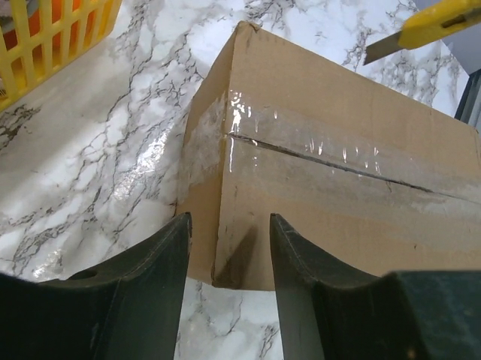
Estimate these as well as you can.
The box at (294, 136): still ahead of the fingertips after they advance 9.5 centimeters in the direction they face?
No.

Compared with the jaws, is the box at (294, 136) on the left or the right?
Should be right.

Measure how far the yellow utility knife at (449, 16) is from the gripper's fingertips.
My estimate: 0.133 meters.

